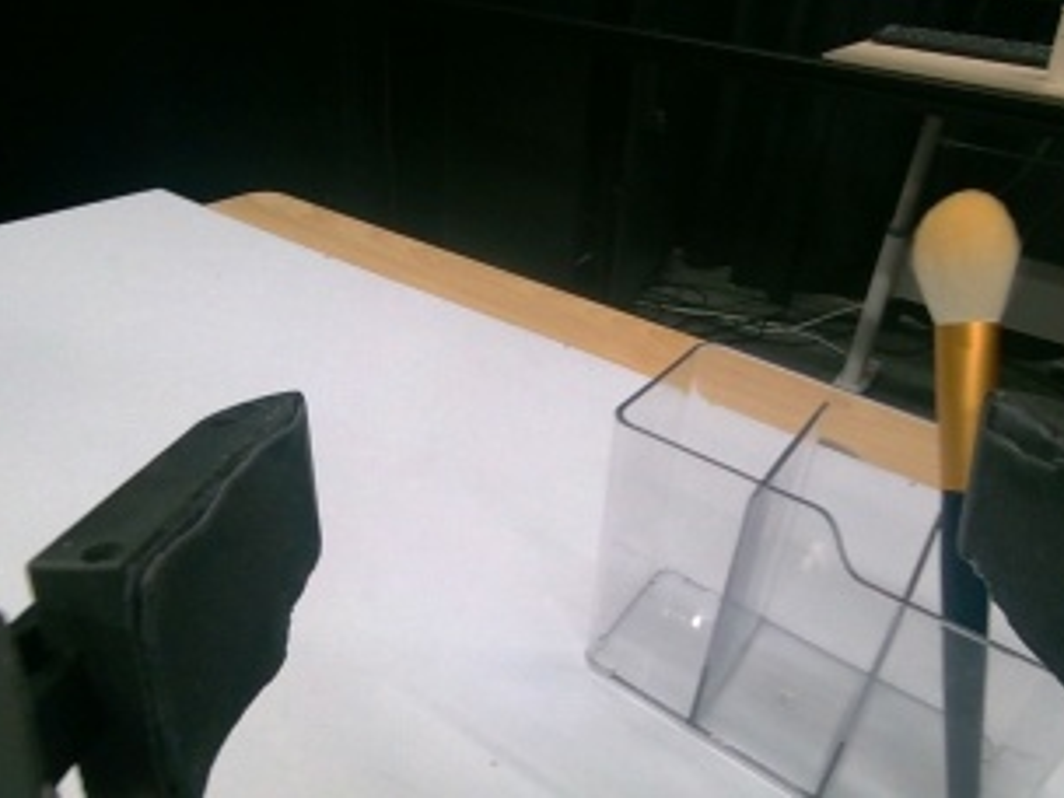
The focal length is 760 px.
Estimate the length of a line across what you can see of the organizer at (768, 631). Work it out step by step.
Real size ≈ 9.8 cm
Edge pixels: (735, 753), (905, 483)
Size in pixels = √((905 − 735)² + (753 − 483)²) = 319 px
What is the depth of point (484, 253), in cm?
174.1
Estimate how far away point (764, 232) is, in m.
2.06
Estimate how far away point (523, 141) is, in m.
1.59
